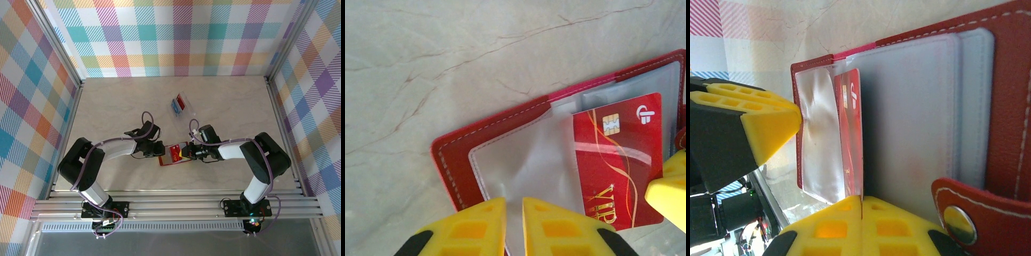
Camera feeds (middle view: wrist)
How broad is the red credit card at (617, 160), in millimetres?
48 millimetres
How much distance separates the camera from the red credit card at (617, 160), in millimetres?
114 millimetres
